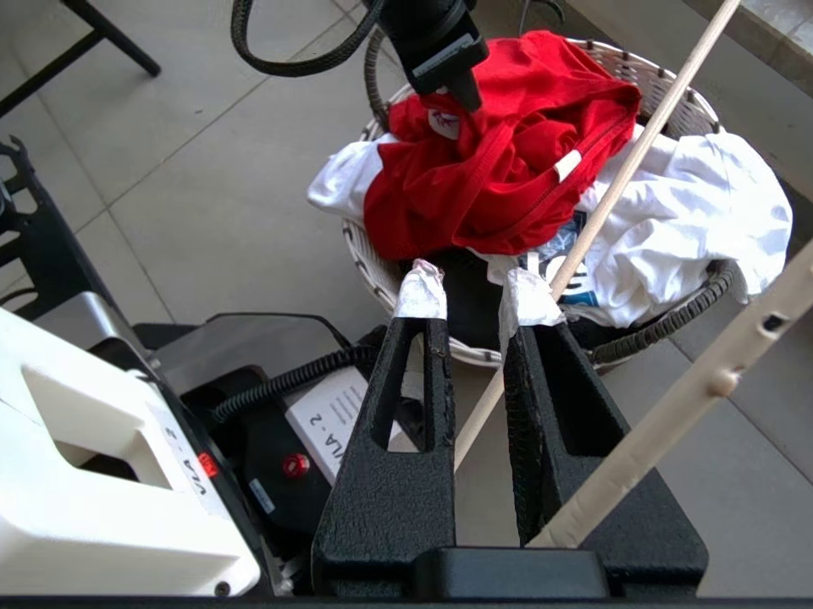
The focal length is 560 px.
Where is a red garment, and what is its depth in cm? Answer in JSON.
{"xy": [467, 191], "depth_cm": 44.7}
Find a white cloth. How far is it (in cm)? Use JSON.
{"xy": [700, 212], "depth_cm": 45.4}
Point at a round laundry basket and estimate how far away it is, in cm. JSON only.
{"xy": [693, 121], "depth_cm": 51.8}
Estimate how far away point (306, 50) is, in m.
1.059
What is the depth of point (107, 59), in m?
1.173
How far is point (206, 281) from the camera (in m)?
0.981
